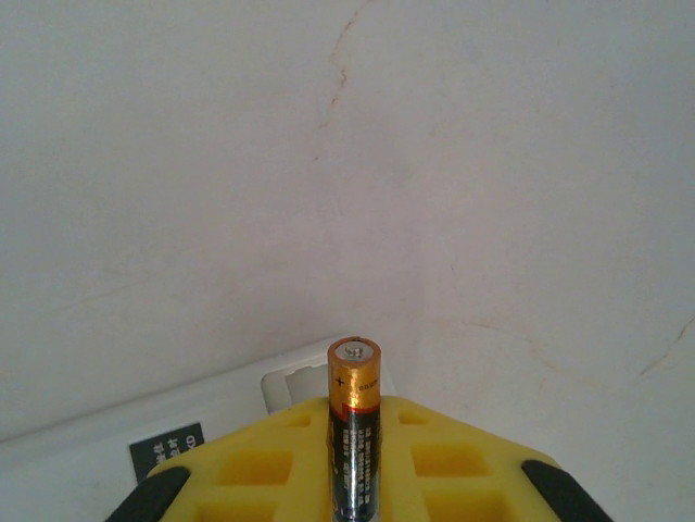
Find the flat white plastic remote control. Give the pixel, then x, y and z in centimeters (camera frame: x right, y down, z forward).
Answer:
(76,462), at (-6.5, 4.8, 10.1)

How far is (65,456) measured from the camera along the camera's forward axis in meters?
0.101

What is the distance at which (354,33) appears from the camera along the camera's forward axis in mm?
152

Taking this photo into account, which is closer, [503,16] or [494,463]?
[494,463]

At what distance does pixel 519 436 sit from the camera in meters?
0.141

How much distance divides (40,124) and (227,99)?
0.056 m

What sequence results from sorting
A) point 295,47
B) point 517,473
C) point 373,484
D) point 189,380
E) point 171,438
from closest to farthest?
1. point 517,473
2. point 373,484
3. point 171,438
4. point 189,380
5. point 295,47

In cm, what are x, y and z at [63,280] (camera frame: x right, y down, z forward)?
(-8.3, 0.6, 12.3)

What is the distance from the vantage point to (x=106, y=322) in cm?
12.4

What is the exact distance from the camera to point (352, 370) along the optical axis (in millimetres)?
80

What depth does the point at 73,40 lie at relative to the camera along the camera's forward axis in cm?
13.4

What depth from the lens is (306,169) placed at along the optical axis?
141 mm

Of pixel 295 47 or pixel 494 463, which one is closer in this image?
pixel 494 463

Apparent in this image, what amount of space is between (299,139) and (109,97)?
61 millimetres

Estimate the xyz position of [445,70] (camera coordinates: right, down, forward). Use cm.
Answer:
(3.6, -7.0, 15.7)

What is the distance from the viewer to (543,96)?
0.163 metres

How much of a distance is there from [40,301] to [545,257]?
16.3 cm

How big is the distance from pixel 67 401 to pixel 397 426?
0.098 meters
